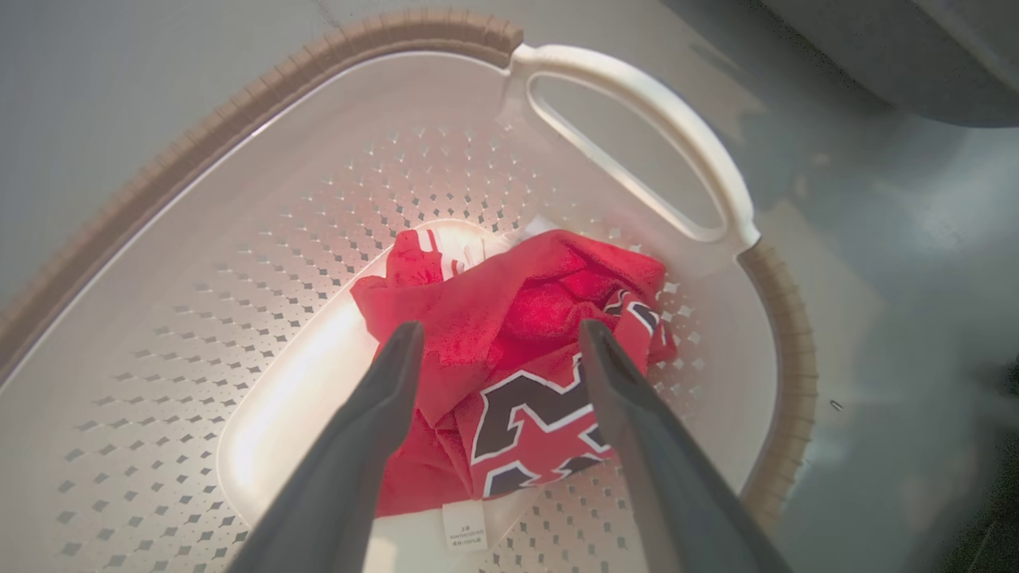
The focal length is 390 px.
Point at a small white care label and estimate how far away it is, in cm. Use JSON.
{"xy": [465, 512], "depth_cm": 24.2}
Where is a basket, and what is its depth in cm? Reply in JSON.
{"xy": [189, 344], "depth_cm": 17.5}
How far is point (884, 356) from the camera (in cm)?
29.7
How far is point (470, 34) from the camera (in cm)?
13.0
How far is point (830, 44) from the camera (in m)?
0.26
